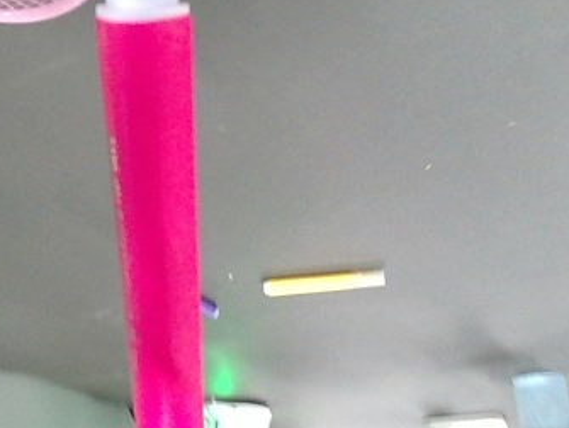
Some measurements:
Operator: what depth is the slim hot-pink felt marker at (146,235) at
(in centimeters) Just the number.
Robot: 11
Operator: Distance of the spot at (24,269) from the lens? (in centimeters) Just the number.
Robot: 67
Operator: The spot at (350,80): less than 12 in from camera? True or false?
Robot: false
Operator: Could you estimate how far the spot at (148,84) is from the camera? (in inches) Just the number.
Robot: 4
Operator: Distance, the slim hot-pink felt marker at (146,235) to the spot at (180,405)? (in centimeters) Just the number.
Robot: 4
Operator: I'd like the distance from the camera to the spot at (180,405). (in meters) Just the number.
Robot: 0.13
